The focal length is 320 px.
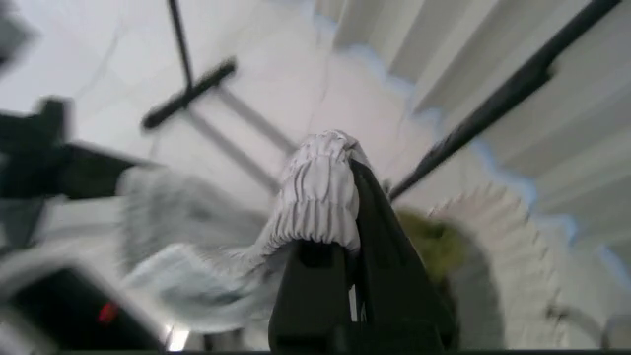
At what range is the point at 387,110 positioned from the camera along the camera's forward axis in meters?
1.26

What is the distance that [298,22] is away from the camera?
1.36 metres

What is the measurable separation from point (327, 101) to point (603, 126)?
0.85 metres

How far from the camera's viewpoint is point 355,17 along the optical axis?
120.8 centimetres

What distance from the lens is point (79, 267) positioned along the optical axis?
0.66 meters

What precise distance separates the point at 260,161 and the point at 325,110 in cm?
32.7

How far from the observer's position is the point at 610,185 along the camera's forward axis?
0.96 m

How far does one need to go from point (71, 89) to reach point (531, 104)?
4.900 ft

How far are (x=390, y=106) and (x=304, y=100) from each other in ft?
1.15

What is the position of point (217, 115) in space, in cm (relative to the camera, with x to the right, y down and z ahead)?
(-33.0, -21.4, 110.2)

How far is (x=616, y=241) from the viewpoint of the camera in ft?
3.43

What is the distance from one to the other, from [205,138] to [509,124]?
104.2 cm

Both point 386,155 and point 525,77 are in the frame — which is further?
point 386,155

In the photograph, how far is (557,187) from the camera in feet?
3.59

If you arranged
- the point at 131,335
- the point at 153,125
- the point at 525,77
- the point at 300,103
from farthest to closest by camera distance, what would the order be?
the point at 300,103 > the point at 153,125 > the point at 131,335 > the point at 525,77

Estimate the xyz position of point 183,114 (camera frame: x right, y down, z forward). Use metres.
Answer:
(-0.438, -0.213, 1.078)

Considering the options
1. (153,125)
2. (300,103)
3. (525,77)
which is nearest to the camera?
(525,77)

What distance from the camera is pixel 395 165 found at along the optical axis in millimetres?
1162

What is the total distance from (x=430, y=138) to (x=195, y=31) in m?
1.01

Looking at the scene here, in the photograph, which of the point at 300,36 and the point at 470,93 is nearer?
the point at 470,93

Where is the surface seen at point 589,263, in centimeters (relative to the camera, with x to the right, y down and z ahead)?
(101.6, 31.7, 115.3)

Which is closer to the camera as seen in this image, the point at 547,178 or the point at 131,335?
the point at 131,335

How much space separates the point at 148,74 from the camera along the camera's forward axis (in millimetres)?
1117
